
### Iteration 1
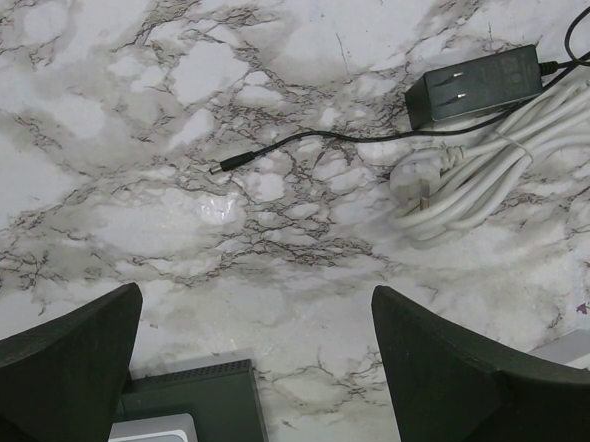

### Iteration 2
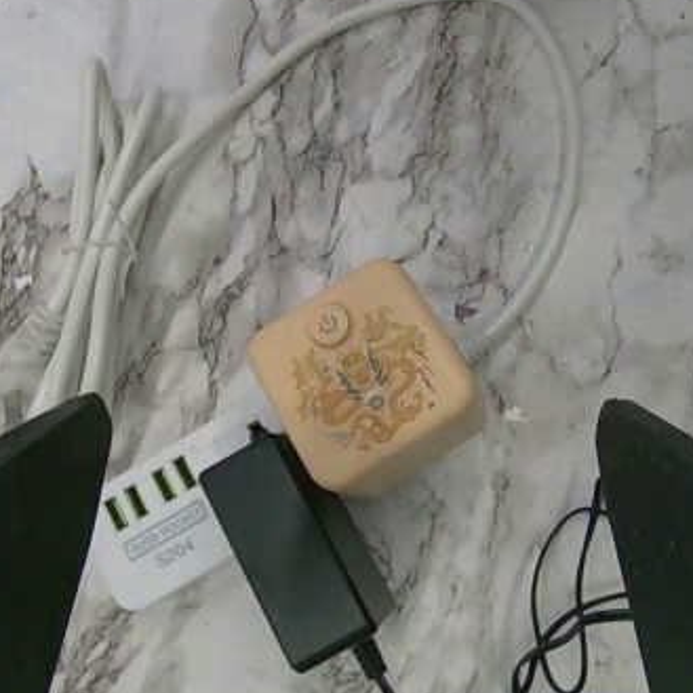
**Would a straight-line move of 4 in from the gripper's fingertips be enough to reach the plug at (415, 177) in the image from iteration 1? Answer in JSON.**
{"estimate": false}

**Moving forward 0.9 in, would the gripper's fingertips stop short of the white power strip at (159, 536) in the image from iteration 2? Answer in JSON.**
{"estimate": true}

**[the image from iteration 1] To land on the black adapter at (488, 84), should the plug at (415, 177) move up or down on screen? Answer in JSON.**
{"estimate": "up"}

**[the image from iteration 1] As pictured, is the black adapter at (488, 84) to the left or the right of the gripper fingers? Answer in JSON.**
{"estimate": "right"}

